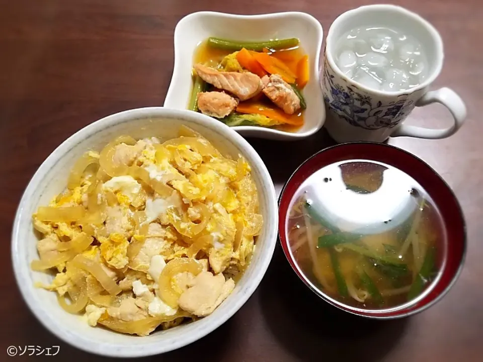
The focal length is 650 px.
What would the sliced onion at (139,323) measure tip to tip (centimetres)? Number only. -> 4.8
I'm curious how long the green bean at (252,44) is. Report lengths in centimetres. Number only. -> 6.7
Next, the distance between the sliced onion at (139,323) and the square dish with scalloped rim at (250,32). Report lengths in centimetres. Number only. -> 24.3
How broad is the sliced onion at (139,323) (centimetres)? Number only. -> 0.9
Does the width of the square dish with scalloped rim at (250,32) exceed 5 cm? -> Yes.
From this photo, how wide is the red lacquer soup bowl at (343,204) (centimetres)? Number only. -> 10.9
